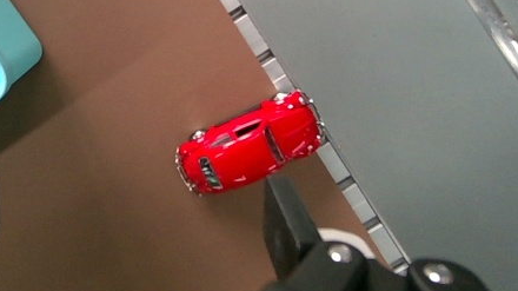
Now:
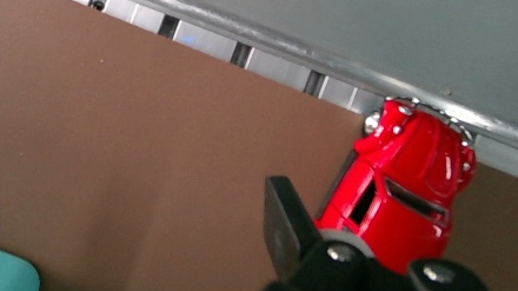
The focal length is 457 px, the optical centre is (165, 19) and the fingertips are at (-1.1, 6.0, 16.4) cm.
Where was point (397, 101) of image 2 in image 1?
[301, 94]
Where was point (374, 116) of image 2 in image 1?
[284, 94]
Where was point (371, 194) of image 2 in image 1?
[253, 128]
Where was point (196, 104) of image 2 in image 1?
[194, 22]
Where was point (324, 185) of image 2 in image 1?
[231, 112]
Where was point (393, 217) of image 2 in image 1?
[257, 146]
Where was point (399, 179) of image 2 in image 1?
[273, 131]
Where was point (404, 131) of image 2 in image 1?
[293, 109]
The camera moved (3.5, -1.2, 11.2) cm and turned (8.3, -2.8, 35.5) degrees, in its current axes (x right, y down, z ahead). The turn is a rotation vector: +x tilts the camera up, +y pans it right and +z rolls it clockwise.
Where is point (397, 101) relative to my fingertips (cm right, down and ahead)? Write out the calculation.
Match in image 1: (301, 94)
Lens distortion: small
Without the rotation = (301, 94) rotated by (-8.3, 2.8, -35.5) degrees = (367, 57)
Disparity in y = 57 − 101 = -44 px
Pixels from centre = 57 − 19 = 38 px
Depth = (focal length × move down − pixels from centre × move ahead) / disparity = (457 × (-1.2) − 38 × 11.2) / (-44) = (-548.4 − 425.6) / (-44) = -974 / (-44) = 22.1 cm
Right of the camera = (x − centre x) × depth / focal length = (397 − 165) × 22.1 / 457 = 11.2 cm
Down from the camera = (y − centre y) × depth / focal length = (101 − 19) × 22.1 / 457 = 4.0 cm
From the fingertips = (right, down, depth) − fingertips = (11.2, 4.0, 22.1) − (-1.1, 6.0, 16.4) = (12.3, -2.0, 5.7) cm
Between the fingers? no
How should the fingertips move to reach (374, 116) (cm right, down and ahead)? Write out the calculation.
Match in image 1: (284, 94)
Lens distortion: small
Without the rotation = (284, 94) rotated by (-8.3, 2.8, -35.5) degrees = (352, 67)
Disparity in y = 67 − 116 = -49 px
Pixels from centre = 67 − 19 = 48 px
Depth = (focal length × move down − pixels from centre × move ahead) / disparity = (457 × (-1.2) − 48 × 11.2) / (-49) = (-548.4 − 537.6) / (-49) = -1086 / (-49) = 22.2 cm
Right of the camera ≈ 10.3 cm
Down from the camera ≈ 4.8 cm
From the fingertips = (right, down, depth) − fingertips = (10.3, 4.8, 22.2) − (-1.1, 6.0, 16.4) = (11.4, -1.2, 5.8) cm
Between the fingers? no
